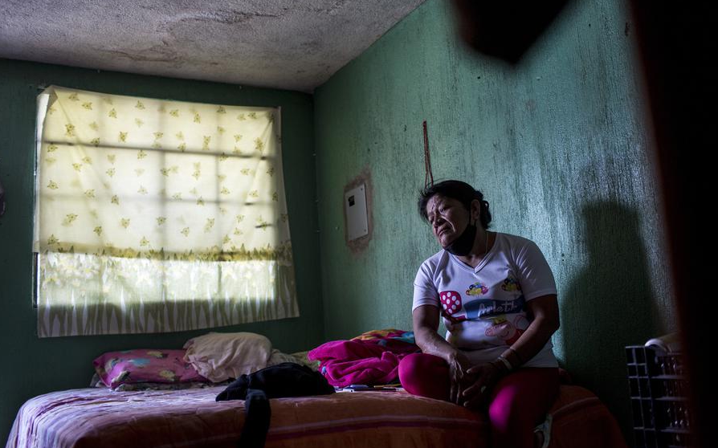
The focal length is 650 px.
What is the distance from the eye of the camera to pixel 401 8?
3669mm

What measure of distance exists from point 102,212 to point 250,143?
1094 mm

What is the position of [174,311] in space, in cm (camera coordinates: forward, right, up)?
(410, -117, -55)

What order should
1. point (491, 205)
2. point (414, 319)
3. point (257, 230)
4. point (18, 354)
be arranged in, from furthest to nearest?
1. point (257, 230)
2. point (18, 354)
3. point (491, 205)
4. point (414, 319)

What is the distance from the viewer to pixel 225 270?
4.29m

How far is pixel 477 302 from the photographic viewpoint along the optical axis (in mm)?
2371

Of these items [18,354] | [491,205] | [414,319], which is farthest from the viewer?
[18,354]

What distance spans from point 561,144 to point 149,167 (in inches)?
106

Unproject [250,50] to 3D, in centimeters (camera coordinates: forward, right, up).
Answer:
(411, -69, 110)

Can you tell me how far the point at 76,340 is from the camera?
3.86 m

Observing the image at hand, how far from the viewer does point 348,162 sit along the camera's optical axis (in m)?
4.37

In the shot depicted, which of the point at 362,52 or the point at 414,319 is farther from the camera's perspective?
the point at 362,52

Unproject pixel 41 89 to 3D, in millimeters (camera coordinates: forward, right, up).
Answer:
(4043, -1985, 840)

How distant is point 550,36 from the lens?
2.72 metres

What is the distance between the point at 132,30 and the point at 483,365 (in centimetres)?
283

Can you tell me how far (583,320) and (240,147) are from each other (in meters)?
2.77

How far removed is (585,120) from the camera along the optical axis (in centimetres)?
254

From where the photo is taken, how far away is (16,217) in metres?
3.85

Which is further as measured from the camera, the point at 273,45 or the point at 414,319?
the point at 273,45

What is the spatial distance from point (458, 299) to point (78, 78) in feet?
10.0

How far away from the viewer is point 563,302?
262cm

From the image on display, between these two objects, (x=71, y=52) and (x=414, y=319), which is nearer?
(x=414, y=319)

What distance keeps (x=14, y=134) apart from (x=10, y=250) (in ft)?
2.33
